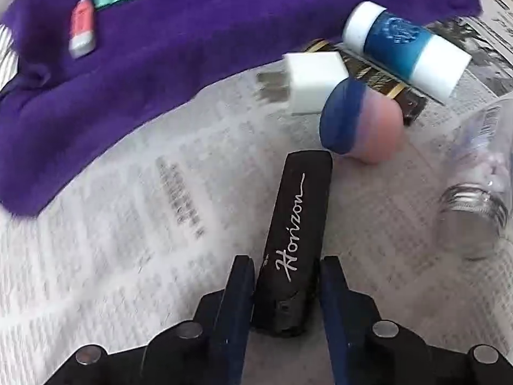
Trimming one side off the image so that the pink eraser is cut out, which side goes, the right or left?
left
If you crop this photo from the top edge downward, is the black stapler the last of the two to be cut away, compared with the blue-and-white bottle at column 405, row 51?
yes
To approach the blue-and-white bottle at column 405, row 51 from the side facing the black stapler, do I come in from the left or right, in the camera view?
left
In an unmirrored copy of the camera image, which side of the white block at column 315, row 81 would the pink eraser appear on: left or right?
left
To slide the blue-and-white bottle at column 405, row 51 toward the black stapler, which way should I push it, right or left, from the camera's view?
left
